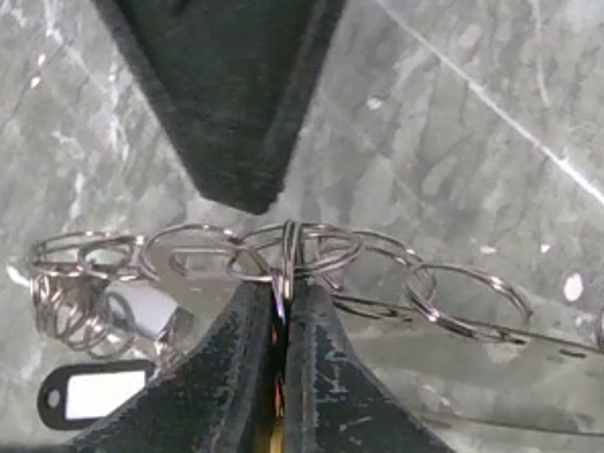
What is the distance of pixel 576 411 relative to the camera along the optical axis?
25.1 cm

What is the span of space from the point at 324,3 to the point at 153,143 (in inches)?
8.33

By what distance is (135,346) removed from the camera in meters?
0.298

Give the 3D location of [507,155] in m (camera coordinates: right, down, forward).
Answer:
(0.068, -0.023, 0.286)

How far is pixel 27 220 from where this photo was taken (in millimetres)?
333

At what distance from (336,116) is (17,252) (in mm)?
129

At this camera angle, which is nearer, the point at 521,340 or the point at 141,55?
the point at 141,55

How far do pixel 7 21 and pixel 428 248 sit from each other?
0.215m

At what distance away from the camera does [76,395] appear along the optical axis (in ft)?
0.973

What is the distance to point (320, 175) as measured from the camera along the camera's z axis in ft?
0.997

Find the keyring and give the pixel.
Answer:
[389, 313]

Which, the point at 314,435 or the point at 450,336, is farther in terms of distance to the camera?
the point at 450,336

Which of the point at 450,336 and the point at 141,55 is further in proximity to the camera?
the point at 450,336

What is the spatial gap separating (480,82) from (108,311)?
0.494 ft

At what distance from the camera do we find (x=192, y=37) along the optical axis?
13.1cm

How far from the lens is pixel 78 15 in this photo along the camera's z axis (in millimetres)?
366

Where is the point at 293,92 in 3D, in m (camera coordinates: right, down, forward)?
(-0.001, -0.021, 0.134)

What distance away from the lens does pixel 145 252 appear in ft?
1.008
